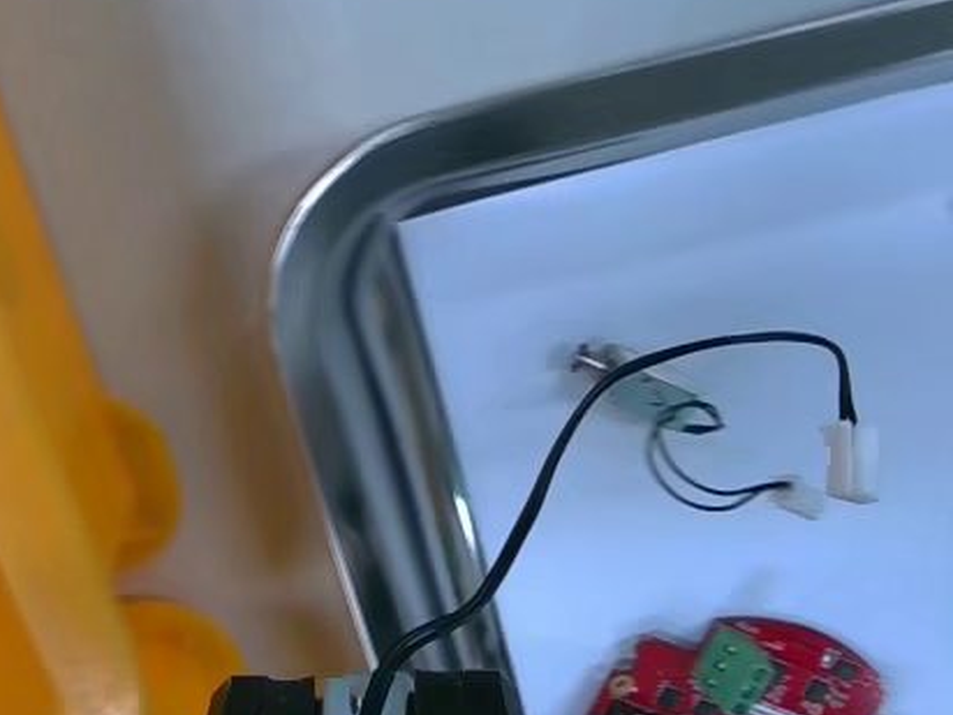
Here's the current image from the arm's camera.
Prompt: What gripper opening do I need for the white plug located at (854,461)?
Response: A grasp on the white plug located at (854,461) requires a jaw opening of about 1.2 cm.

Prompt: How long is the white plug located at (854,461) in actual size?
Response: In the real world, the longest dimension of the white plug located at (854,461) is about 1.8 cm.

